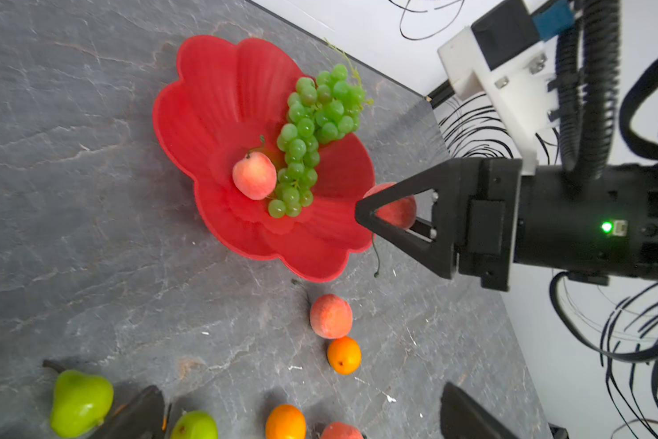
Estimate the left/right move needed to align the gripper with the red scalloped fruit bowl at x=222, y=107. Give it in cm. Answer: 8.5 cm to the left
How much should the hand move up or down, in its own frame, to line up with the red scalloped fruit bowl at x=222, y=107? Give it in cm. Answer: 5.1 cm up
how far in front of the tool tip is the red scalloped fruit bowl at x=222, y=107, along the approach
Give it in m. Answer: 0.275 m
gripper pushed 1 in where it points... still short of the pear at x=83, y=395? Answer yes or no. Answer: yes
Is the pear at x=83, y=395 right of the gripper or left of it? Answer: left
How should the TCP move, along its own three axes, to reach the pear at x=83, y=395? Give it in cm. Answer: 12.3 cm to the left, 6.6 cm down, 4.7 cm forward
